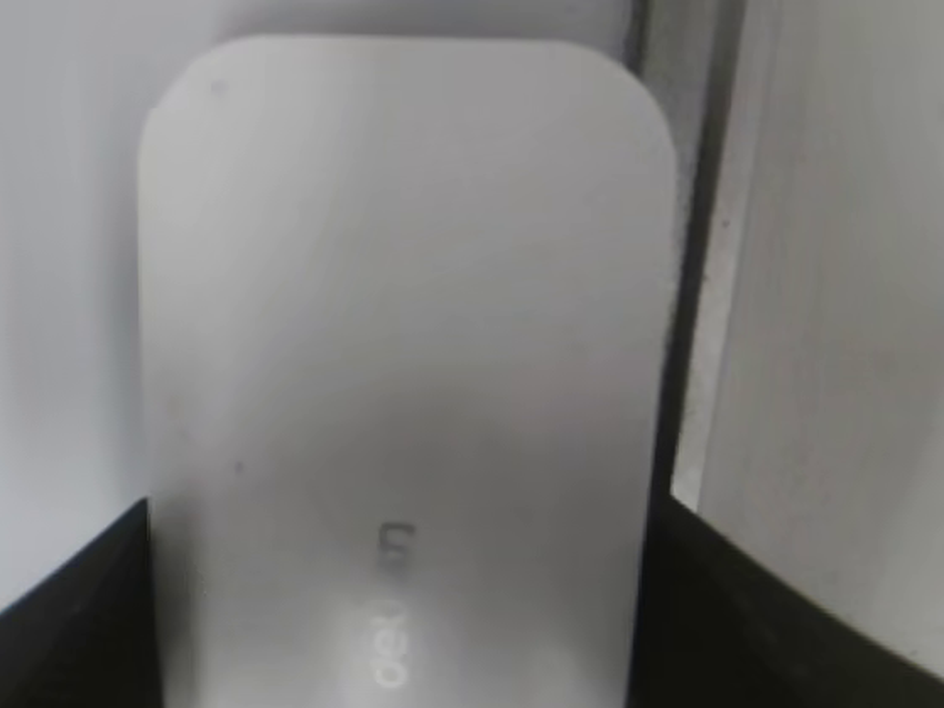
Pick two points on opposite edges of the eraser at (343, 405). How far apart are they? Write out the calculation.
Physical size ~ 5.9 cm
Edge pixels: (144, 405), (656, 405)
Size in pixels = 656 - 144 = 512 px
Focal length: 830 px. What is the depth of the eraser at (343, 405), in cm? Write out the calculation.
Depth = focal length * physical size / size in pixels = 830 * 5.9 / 512 = 9.6 cm
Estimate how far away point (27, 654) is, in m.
0.077
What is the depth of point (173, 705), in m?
0.105
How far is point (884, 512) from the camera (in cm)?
14.5
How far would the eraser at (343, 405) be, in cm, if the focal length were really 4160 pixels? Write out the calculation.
Depth = focal length * physical size / size in pixels = 4160 * 5.9 / 512 = 47.9 cm
